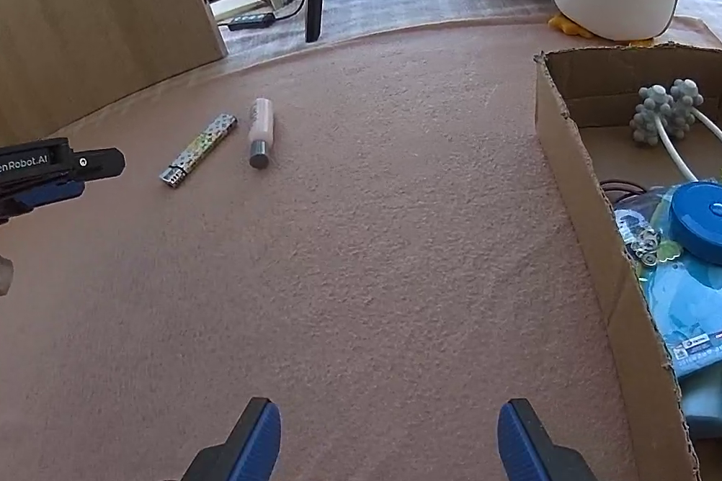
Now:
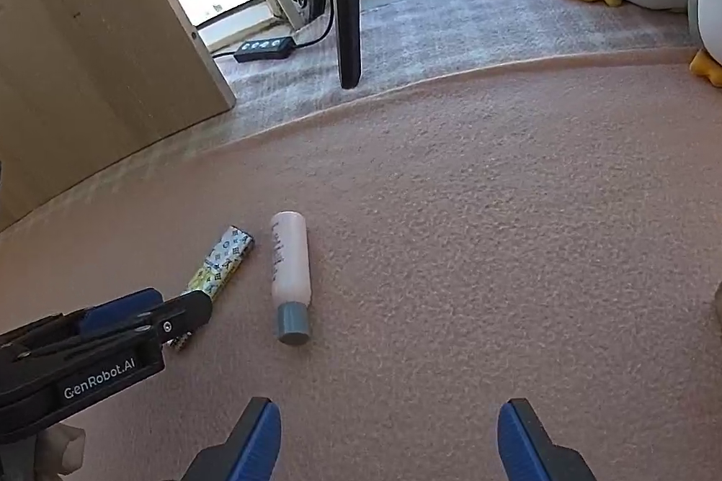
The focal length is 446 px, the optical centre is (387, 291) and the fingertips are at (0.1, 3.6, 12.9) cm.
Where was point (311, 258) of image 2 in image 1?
[275, 126]
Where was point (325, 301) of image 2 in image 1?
[281, 145]
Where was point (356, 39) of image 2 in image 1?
[318, 8]
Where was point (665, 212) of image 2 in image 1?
[508, 94]
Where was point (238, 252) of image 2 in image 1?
[225, 126]
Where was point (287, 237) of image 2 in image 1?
[261, 109]
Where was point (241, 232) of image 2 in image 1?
[229, 115]
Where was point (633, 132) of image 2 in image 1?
[495, 56]
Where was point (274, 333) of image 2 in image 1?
[245, 165]
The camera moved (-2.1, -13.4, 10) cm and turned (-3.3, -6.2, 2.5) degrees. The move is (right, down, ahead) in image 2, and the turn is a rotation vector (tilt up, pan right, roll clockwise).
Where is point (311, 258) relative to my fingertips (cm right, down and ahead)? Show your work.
Same point in image 1: (275, 126)
Lens distortion: too large to triangulate
Estimated depth ≈ 24.0 cm
Right of the camera = (x - centre x) × depth / focal length = (311 - 387) × 24.0 / 446 = -4.1 cm
Down from the camera = (y - centre y) × depth / focal length = (258 - 291) × 24.0 / 446 = -1.8 cm
From the fingertips = (right, down, depth) - fingertips = (-4.1, -1.8, 24.0) - (0.1, 3.6, 12.9) = (-4.2, -5.4, 11.1) cm
Would closing now pinch that exact spot? no
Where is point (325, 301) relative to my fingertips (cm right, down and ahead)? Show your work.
Same point in image 1: (281, 145)
Lens distortion: too large to triangulate
Estimated depth ≈ 22.6 cm
Right of the camera = (x - centre x) × depth / focal length = (325 - 387) × 22.6 / 446 = -3.1 cm
Down from the camera = (y - centre y) × depth / focal length = (301 - 291) × 22.6 / 446 = 0.5 cm
From the fingertips = (right, down, depth) - fingertips = (-3.1, 0.5, 22.6) - (0.1, 3.6, 12.9) = (-3.2, -3.1, 9.7) cm
Would closing now pinch that exact spot? no
